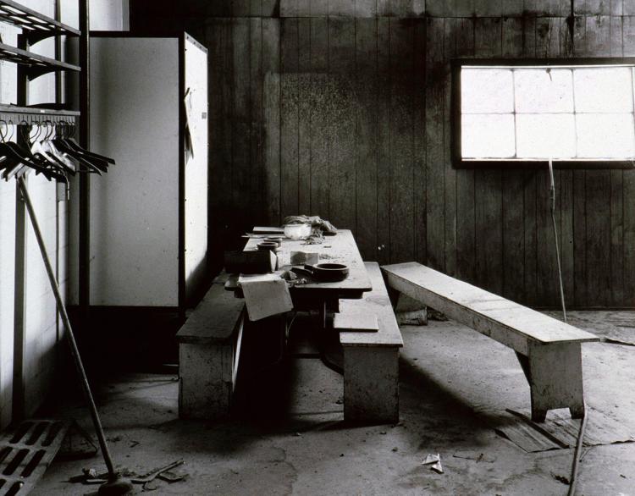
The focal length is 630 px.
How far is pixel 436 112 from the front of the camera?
521 cm

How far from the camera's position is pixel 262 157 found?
5.22m

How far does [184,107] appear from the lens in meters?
3.75

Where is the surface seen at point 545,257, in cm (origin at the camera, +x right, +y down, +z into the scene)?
(192, 8, 530)

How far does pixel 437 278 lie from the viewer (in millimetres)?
4594

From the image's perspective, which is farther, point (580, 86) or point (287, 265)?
point (580, 86)

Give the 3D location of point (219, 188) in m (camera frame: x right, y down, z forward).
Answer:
(-0.81, -0.50, 5.22)

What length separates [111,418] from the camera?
313 centimetres

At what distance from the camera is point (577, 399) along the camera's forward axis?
3104mm

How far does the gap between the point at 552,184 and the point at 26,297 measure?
387 cm

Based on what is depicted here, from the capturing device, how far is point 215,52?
512 cm

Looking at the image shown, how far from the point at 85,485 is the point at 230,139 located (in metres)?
3.30

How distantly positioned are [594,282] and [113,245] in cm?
390

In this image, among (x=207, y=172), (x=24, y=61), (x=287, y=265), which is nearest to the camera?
(x=24, y=61)

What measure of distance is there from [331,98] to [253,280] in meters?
2.77

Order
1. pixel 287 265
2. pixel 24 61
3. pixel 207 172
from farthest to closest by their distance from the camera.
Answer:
pixel 207 172 → pixel 287 265 → pixel 24 61

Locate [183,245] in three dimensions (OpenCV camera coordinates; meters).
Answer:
(-0.81, -0.02, 3.80)

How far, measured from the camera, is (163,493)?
2.38 metres

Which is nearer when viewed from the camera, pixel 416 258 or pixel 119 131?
pixel 119 131

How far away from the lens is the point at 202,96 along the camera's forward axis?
4.46 metres

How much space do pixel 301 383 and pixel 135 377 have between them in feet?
3.28

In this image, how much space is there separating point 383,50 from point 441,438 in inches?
133

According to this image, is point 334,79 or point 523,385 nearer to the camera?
point 523,385
